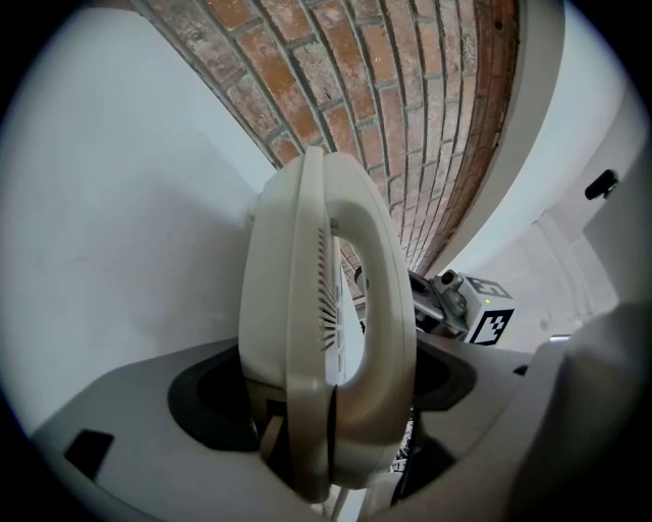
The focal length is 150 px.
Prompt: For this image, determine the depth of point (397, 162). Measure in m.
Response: 0.347

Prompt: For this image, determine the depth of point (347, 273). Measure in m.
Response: 0.954

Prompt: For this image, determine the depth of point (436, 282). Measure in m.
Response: 0.181

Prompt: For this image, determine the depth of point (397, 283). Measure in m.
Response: 0.066

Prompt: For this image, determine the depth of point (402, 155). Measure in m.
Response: 0.329

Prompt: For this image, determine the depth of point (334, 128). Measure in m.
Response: 0.250

